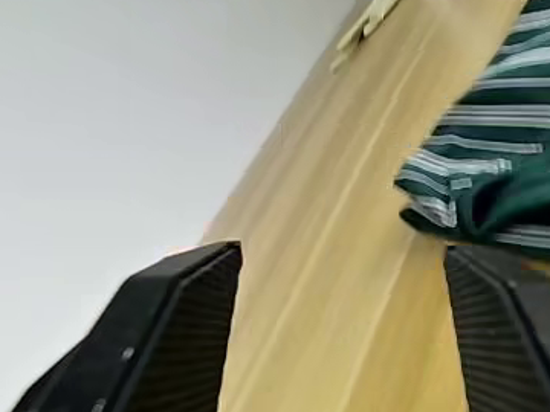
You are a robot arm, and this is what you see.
The surface at column 78, row 240 — depth? A rough figure will do. Approx. 24 in
What's the distance from my viewpoint to the surface at column 71, row 12? A rough figure will do. Approx. 26 in
How distant is the surface at column 188, row 324 from the surface at column 14, row 72? A rough figure will do. Approx. 25 in
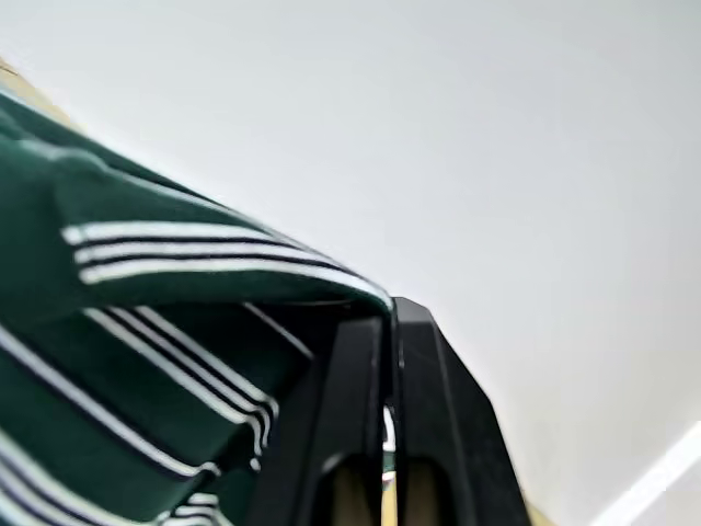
The surface at column 21, row 441 — depth? A rough figure will do. Approx. 3 in
What's the distance from my viewpoint to the surface at column 359, row 301? A rough figure will do. Approx. 3 in
How distant is the surface at column 61, row 236 from the surface at column 432, row 361? A rough figure will do. Approx. 4 in
